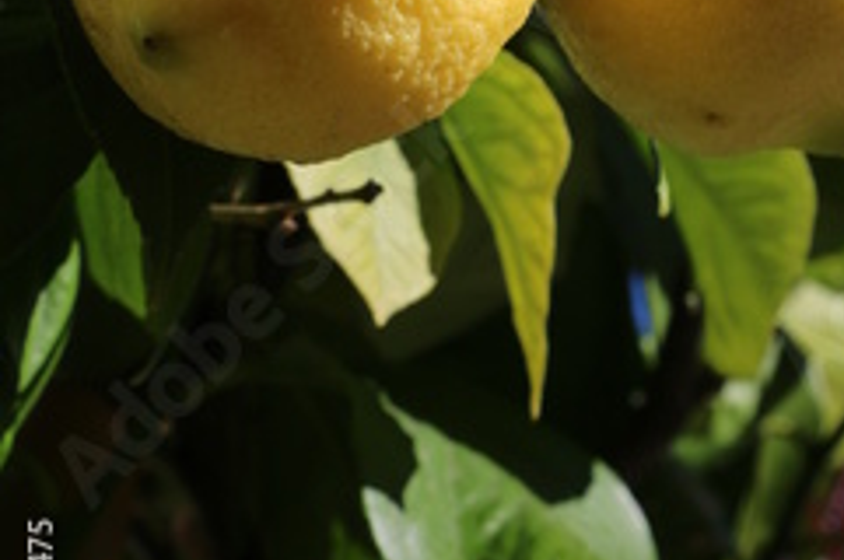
**what is distance of the sunlit leaf seen at (x=516, y=187) to the camera**
50.3 centimetres

